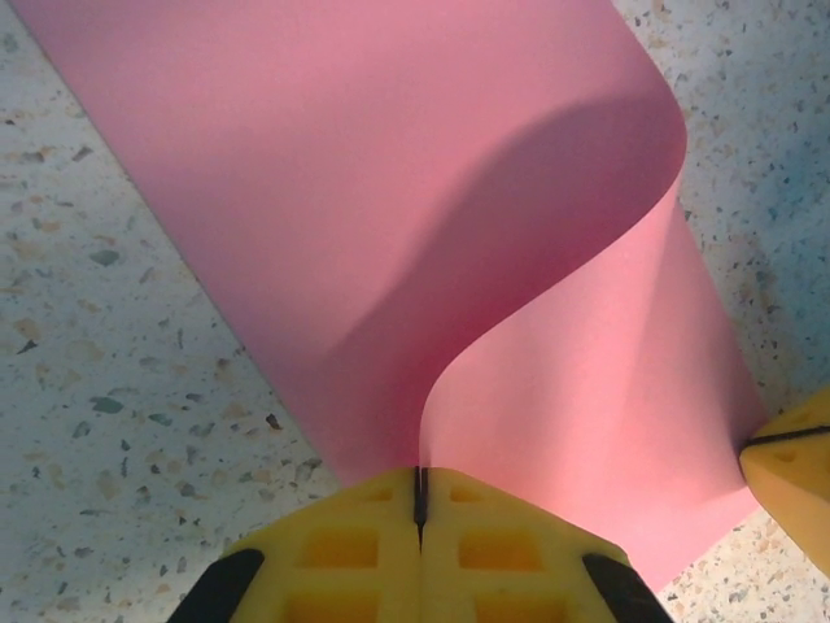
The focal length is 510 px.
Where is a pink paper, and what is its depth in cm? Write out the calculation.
Pixel: (416, 195)
Edge pixels: (250, 352), (659, 75)
Size in pixels = sqrt((659 - 250)^2 + (352 - 75)^2) = 494 px
Physical size ≈ 10.7 cm
Depth = focal length * physical size / size in pixels = 510 * 10.7 / 494 = 11.0 cm
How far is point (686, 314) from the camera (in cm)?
12.1
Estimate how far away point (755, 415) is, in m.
0.130
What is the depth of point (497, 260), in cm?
10.8
